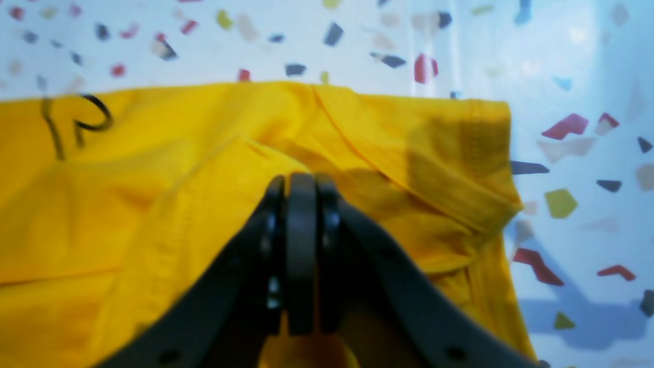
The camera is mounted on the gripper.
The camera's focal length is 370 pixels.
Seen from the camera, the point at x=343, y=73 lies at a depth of 19 cm.
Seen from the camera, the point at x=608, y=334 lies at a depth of 16 cm.
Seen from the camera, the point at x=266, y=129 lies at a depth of 15 cm.
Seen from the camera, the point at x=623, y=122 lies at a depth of 17 cm.
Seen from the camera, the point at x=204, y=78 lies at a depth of 20 cm.
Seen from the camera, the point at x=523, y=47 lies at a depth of 18 cm.
